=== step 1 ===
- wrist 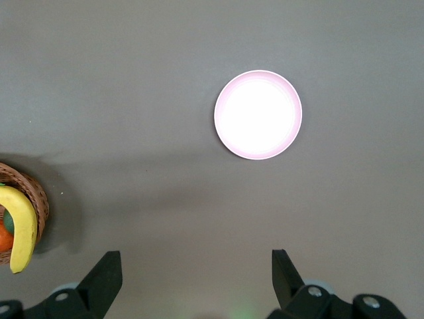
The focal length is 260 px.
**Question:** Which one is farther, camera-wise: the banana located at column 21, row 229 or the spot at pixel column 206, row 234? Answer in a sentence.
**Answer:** Of the banana located at column 21, row 229 and the spot at pixel column 206, row 234, the one sitting further away is the spot at pixel column 206, row 234.

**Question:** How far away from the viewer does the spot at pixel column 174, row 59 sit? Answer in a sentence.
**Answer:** The spot at pixel column 174, row 59 lies at roughly 567 millimetres from the camera.

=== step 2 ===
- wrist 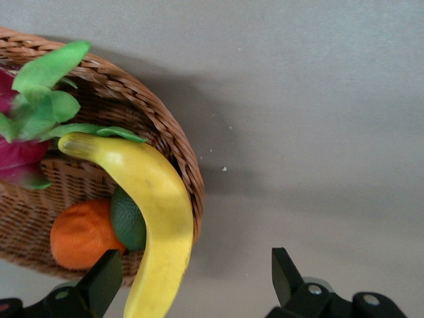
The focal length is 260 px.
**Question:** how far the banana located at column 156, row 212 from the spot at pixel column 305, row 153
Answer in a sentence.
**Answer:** The straight-line distance between the banana located at column 156, row 212 and the spot at pixel column 305, row 153 is 159 millimetres.

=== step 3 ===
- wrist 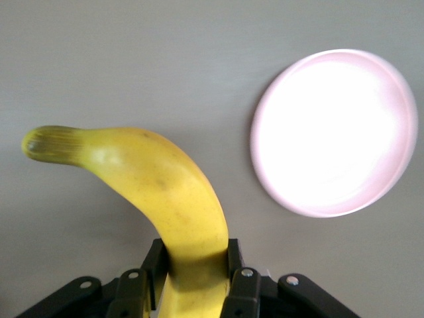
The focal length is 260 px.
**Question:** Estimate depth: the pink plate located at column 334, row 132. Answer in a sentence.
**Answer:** From the look of it, the pink plate located at column 334, row 132 is 319 millimetres from the camera.

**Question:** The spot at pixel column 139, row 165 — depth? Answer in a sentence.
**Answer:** The spot at pixel column 139, row 165 is at a depth of 118 millimetres.

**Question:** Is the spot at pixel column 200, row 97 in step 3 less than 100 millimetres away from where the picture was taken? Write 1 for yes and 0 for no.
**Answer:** 0

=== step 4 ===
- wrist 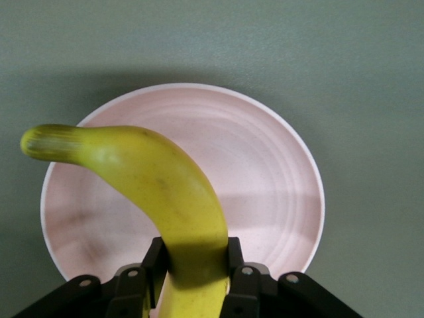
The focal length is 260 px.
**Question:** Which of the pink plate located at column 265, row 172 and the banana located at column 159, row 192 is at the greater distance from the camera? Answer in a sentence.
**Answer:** When the pink plate located at column 265, row 172 and the banana located at column 159, row 192 are compared by camera distance, the farther is the pink plate.

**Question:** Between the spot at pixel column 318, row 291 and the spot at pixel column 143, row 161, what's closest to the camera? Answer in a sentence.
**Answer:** Looking at the spot at pixel column 318, row 291 and the spot at pixel column 143, row 161, the camera sits closer to the spot at pixel column 318, row 291.

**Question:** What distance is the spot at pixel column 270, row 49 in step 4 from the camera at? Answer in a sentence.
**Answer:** The estimated depth of the spot at pixel column 270, row 49 in step 4 from the camera is 173 millimetres.

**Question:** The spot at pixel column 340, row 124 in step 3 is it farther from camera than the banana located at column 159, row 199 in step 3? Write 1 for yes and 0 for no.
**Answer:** 1

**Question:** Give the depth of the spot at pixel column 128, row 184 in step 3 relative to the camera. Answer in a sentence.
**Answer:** The depth of the spot at pixel column 128, row 184 in step 3 is 120 millimetres.

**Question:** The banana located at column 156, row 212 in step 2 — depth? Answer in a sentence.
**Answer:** The camera is separated from the banana located at column 156, row 212 in step 2 by 189 millimetres.

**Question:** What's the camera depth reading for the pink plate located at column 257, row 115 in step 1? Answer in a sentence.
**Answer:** The range from the camera to the pink plate located at column 257, row 115 in step 1 is 588 millimetres.

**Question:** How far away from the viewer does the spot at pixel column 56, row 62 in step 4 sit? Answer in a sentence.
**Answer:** Relative to the camera, the spot at pixel column 56, row 62 in step 4 sits at a depth of 166 millimetres.

